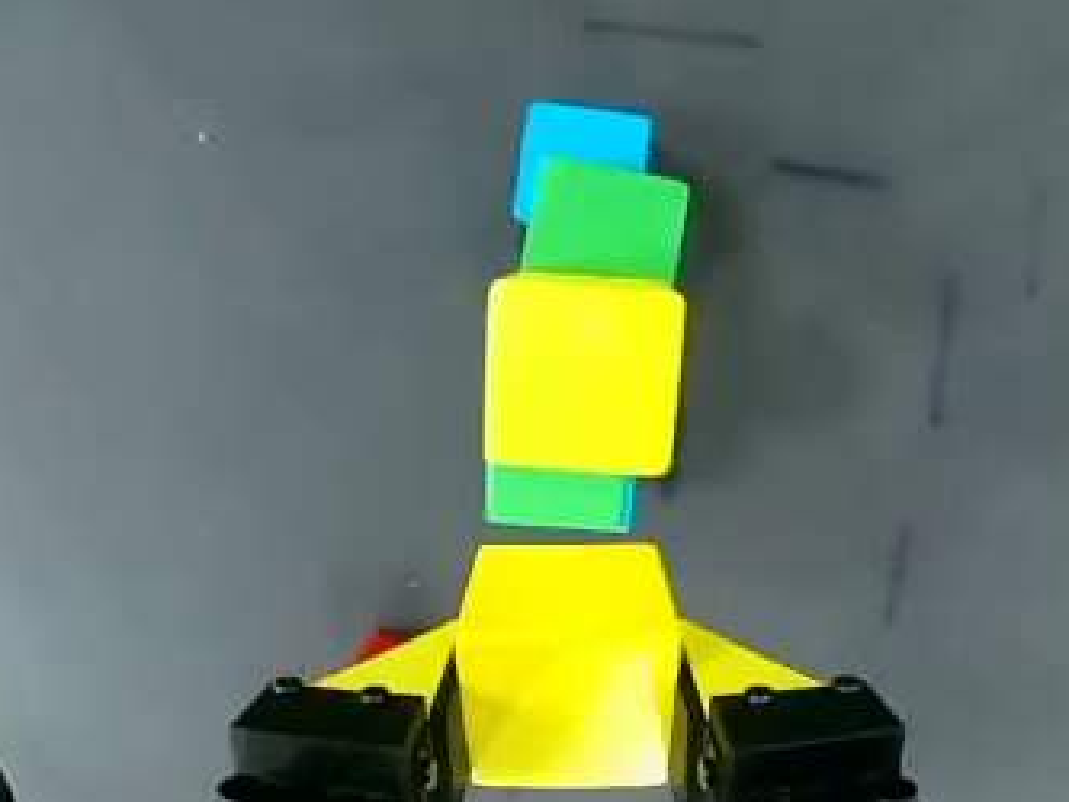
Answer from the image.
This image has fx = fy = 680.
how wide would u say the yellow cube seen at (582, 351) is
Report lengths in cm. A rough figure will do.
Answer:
3 cm.
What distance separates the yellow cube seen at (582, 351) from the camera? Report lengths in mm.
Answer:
105 mm.
